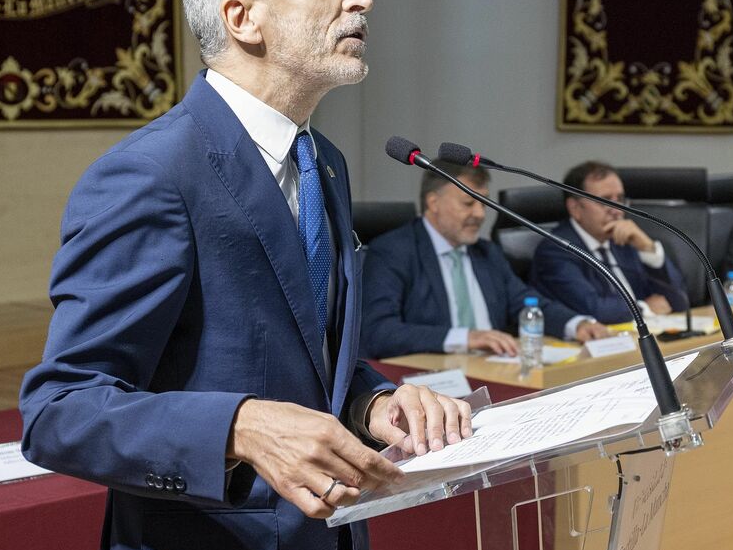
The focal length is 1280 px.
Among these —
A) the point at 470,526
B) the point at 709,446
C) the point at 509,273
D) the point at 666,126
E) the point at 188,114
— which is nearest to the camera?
the point at 188,114

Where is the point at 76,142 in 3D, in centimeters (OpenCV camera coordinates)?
(-158, -73, 708)

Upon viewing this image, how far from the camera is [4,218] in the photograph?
6881mm

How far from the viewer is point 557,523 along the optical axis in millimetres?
1331

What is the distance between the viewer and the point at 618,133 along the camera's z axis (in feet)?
25.7

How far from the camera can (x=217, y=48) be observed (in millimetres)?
1266

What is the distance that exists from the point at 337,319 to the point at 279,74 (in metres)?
0.25

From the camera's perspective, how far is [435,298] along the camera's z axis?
396 cm

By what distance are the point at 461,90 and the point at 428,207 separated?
15.5 ft

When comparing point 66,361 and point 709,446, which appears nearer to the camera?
point 66,361

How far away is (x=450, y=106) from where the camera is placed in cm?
868

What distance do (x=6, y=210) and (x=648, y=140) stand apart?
3768 mm

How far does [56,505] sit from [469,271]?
2370mm

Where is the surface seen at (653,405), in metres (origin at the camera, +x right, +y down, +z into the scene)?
(0.23, 0.11, 1.03)

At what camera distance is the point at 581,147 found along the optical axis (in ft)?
26.2

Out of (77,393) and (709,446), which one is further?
(709,446)

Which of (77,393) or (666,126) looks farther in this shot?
(666,126)

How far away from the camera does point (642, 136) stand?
7.77 meters

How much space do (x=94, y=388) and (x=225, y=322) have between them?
0.48ft

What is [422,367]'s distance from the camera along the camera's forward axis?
10.6 feet

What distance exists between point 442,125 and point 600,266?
766cm

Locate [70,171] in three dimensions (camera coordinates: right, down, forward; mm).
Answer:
(-1609, -566, 7060)

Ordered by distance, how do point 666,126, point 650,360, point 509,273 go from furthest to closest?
point 666,126
point 509,273
point 650,360
